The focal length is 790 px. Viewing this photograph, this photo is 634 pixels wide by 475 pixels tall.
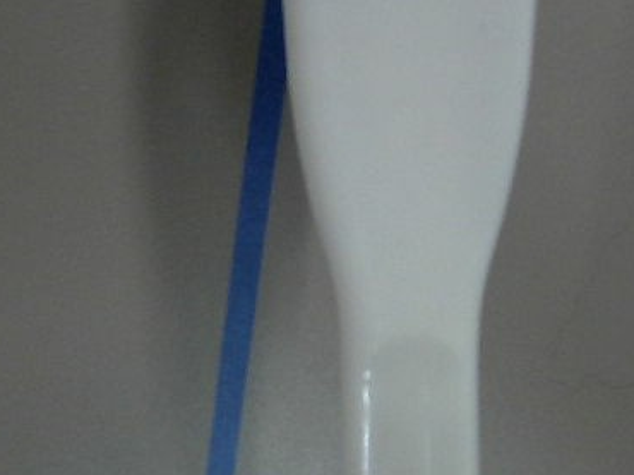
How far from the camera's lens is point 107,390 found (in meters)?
0.29

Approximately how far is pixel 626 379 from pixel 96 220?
0.680ft

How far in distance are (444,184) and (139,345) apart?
18.1 cm

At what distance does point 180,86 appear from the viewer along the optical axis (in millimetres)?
256

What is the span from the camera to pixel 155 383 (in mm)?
289

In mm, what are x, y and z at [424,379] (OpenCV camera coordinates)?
(18, 24, 135)

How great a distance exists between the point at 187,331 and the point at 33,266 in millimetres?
57

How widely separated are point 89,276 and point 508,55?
7.30 inches

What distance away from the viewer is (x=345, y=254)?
133mm

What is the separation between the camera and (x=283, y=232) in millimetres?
276

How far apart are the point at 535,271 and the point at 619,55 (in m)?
0.08

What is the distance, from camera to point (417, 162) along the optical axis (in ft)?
0.42

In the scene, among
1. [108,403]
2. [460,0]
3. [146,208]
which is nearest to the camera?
[460,0]

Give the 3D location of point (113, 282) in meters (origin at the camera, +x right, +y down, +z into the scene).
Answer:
(-0.069, 0.015, 0.275)

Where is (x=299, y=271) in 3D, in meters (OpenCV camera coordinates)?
(-0.006, 0.012, 0.281)

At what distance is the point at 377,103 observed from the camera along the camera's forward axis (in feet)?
0.42

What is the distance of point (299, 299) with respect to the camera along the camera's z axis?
0.933 feet

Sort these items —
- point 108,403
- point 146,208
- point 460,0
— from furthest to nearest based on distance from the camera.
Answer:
1. point 108,403
2. point 146,208
3. point 460,0

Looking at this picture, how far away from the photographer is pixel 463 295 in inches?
5.31

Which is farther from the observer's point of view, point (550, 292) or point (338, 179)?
point (550, 292)

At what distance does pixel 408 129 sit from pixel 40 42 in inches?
6.40

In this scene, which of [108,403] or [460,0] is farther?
[108,403]

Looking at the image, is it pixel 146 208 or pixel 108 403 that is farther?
pixel 108 403
